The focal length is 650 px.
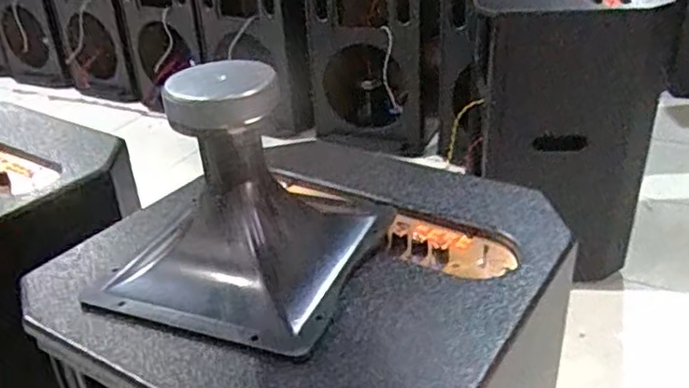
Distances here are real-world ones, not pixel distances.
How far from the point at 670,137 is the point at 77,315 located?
6.159ft

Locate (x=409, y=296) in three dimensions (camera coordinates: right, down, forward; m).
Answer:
(0.048, 0.075, 0.480)

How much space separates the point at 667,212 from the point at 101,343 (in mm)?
1534

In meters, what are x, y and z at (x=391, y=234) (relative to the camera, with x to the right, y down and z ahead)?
(0.039, 0.034, 0.545)

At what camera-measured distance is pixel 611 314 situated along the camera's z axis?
4.312ft

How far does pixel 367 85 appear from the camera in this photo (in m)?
2.014

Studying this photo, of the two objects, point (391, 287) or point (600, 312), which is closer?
point (391, 287)

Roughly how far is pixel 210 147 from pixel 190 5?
70.84 inches

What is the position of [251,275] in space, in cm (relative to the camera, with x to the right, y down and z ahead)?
(-6.0, 5.3, 42.4)

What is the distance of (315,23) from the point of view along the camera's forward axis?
1.965m

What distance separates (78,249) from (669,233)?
55.46 inches

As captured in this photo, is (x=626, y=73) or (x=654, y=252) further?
(x=654, y=252)

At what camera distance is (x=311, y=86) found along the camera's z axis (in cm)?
213.5

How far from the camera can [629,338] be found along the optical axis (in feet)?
4.153

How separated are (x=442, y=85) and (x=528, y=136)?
2.082 ft

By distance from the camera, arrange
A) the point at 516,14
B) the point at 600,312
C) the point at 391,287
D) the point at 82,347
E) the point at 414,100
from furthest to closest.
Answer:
the point at 414,100
the point at 600,312
the point at 516,14
the point at 391,287
the point at 82,347

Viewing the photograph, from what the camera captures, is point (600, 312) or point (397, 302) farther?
point (600, 312)

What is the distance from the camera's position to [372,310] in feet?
1.524

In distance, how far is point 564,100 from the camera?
122.7cm

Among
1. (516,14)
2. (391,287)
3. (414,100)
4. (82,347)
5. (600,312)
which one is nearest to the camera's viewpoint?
(82,347)

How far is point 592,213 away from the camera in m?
1.300

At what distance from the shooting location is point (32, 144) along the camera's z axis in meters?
0.758

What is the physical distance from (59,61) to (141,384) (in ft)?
7.654
